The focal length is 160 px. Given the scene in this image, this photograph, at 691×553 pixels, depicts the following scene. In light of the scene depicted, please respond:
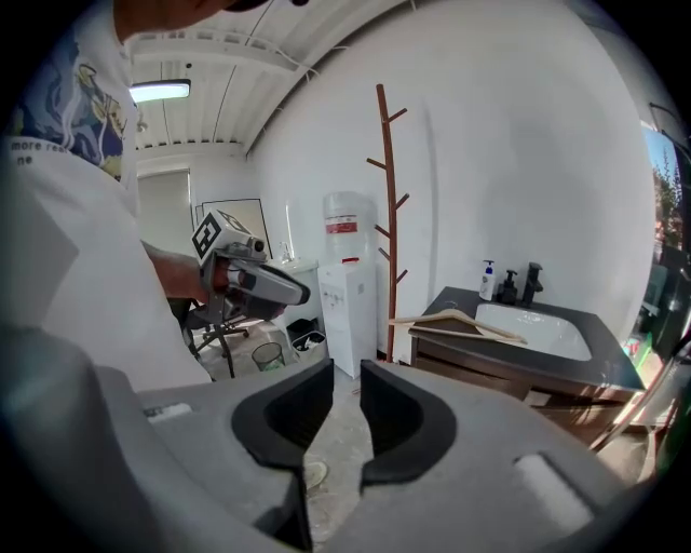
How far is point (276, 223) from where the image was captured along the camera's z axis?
2.087 m

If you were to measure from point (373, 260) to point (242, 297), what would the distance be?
0.937 metres

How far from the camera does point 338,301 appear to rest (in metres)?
1.014

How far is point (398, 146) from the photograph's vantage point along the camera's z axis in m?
0.760

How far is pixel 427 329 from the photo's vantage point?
1.521ft

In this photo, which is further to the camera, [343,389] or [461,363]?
[343,389]

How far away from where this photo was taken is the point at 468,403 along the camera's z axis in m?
0.048

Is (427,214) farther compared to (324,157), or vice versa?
(324,157)

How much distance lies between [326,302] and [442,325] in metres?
0.782

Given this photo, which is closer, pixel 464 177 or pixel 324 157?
pixel 464 177

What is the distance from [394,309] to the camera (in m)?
0.745

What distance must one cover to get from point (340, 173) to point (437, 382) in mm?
1339

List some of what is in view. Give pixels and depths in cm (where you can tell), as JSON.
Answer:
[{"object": "brown branch-like coat rack", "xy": [392, 225], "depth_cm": 63.3}, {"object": "pale wooden clothes hanger", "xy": [459, 323]}]

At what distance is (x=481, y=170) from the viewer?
1.742 feet

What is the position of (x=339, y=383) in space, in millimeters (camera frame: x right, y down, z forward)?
(-56, 783, 1070)

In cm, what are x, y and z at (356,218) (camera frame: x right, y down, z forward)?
(5.8, -35.0, 93.6)

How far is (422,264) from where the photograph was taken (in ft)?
2.845

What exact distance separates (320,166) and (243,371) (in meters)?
1.918
